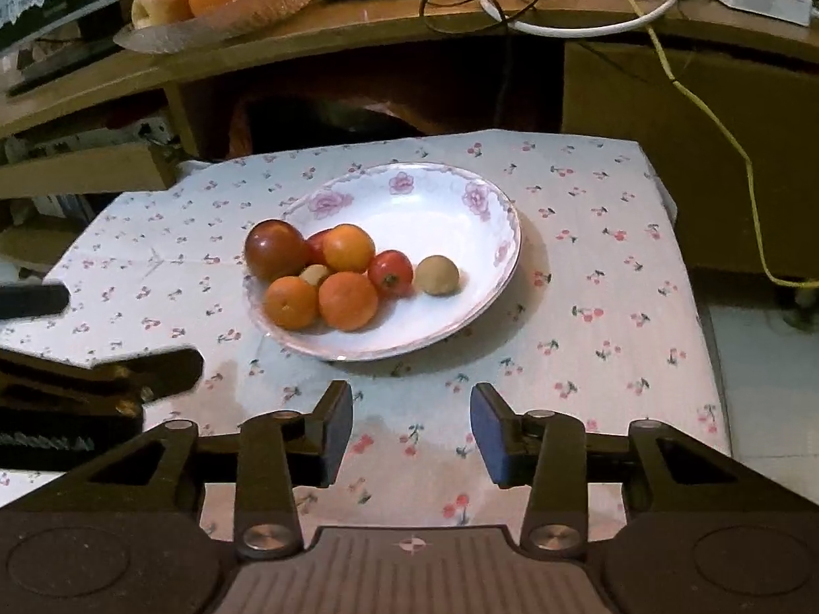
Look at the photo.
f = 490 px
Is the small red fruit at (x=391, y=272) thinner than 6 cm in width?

Yep.

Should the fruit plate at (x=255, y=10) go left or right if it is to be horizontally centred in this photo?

Right.

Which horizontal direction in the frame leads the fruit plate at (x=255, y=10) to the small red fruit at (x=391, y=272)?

Right.

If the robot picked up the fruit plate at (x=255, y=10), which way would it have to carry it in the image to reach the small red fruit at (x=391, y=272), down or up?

Down.

